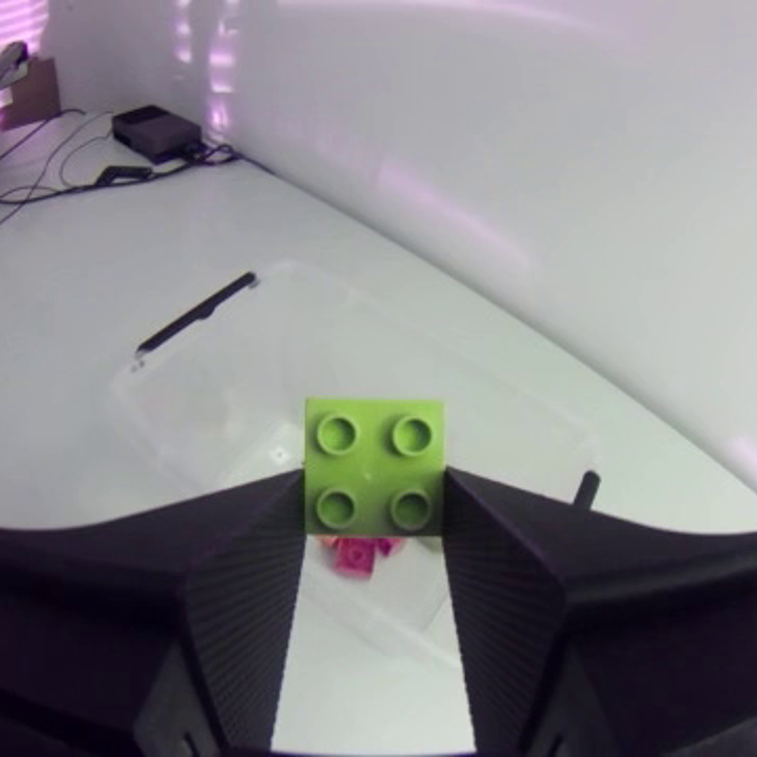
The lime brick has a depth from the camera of 4 inches.
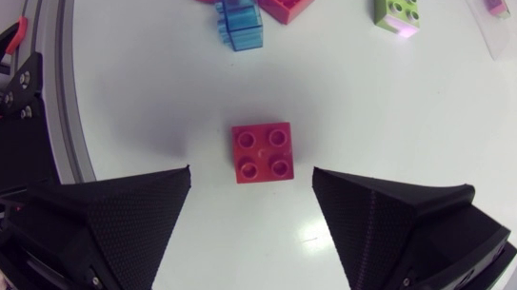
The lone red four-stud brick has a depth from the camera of 5 inches.
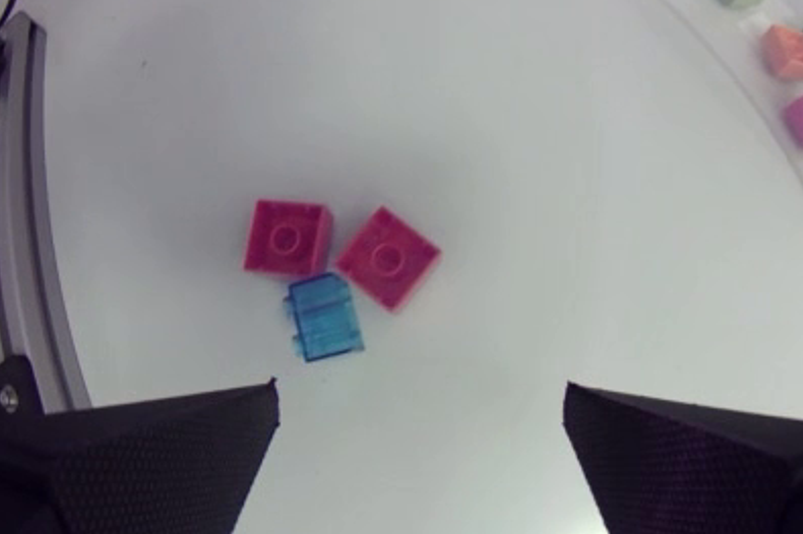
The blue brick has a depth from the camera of 7 inches.
